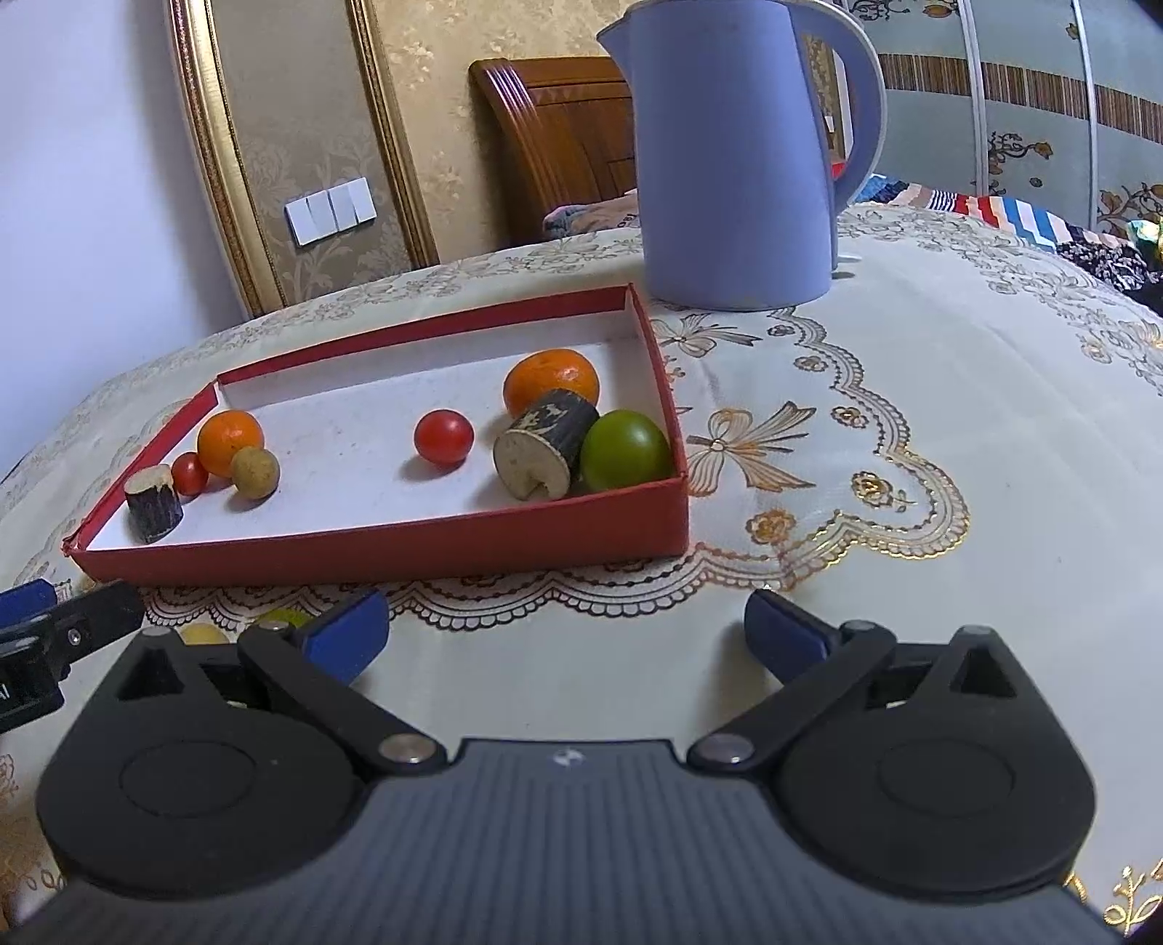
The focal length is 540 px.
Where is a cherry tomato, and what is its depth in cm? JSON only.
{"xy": [442, 437], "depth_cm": 23.9}
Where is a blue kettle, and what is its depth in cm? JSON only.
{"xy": [741, 198], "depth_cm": 31.6}
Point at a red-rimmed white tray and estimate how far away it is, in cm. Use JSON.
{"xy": [357, 507], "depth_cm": 24.0}
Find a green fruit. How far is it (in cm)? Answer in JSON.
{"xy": [624, 451], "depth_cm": 19.3}
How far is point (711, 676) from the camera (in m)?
0.143
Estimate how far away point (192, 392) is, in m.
0.460
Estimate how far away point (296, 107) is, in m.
0.774
